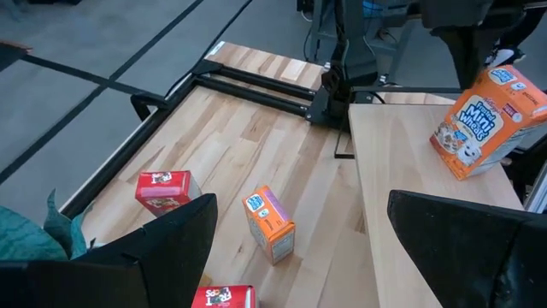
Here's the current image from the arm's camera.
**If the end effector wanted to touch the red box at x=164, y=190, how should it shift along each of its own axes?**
It's 16.8 centimetres left, 12.2 centimetres down and 25.1 centimetres forward.

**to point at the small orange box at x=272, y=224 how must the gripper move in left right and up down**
About 1.6 centimetres left and 14.9 centimetres down.

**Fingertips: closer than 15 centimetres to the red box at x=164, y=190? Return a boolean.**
false

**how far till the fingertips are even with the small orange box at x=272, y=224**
20.9 centimetres in the pointing direction.

